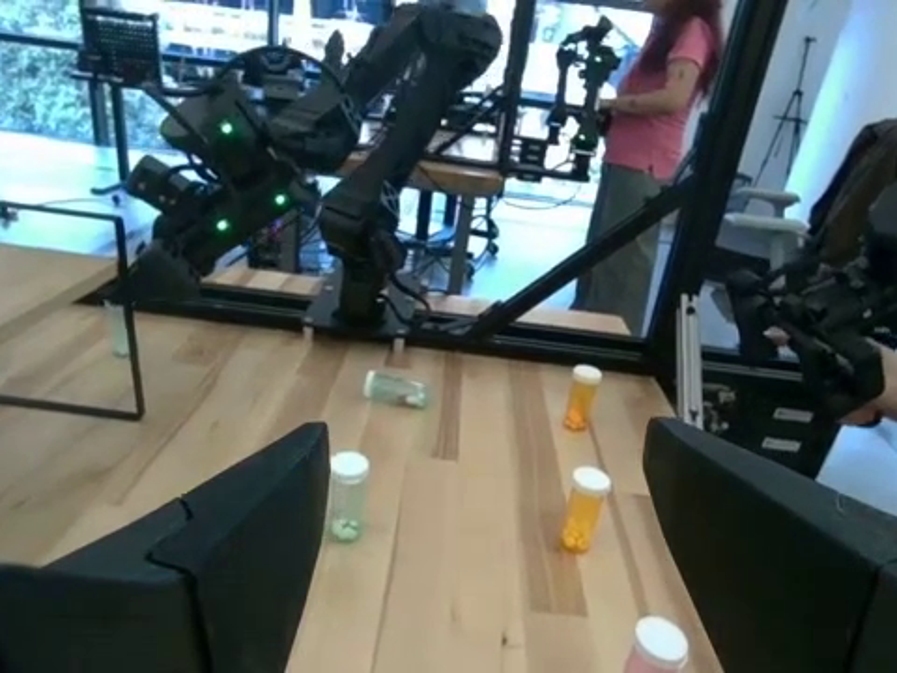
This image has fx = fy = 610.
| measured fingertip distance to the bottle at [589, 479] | 34.5 centimeters. |
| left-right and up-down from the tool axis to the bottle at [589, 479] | Right: 10.1 centimeters, down: 18.3 centimeters. |
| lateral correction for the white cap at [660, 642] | Right. |
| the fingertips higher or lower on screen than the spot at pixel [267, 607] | Higher. |
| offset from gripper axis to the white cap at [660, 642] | Right: 10.6 centimeters, down: 19.4 centimeters. |
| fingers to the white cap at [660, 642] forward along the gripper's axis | 14.1 centimeters. |
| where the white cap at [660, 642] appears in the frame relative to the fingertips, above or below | Below. |
